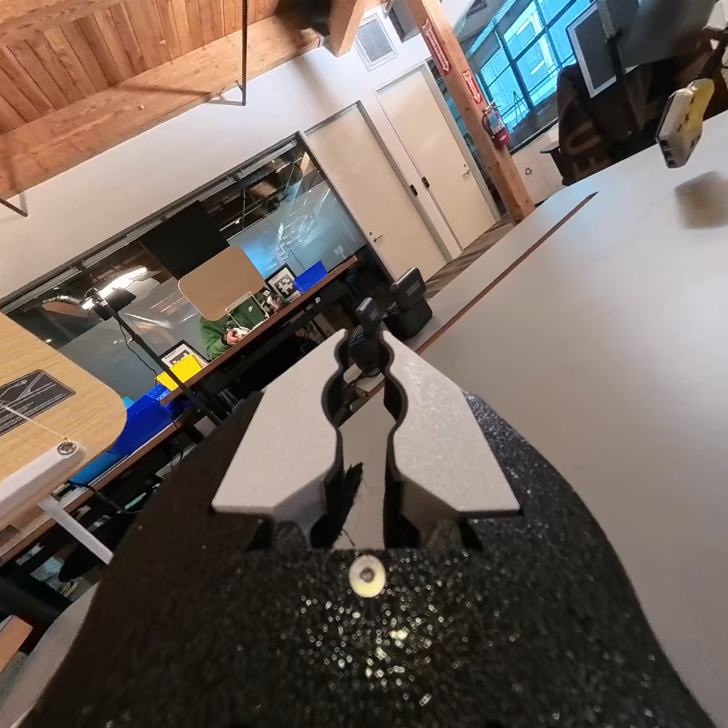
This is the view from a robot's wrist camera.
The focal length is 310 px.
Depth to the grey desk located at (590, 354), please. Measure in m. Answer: roughly 0.222 m
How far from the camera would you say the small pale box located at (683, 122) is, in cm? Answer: roughly 31.4 cm
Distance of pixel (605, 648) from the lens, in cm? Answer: roughly 4.3 cm
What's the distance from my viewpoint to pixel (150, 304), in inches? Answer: roughly 128.8 in
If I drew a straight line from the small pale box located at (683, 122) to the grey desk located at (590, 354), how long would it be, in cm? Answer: roughly 30.5 cm
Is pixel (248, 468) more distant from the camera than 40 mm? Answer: yes
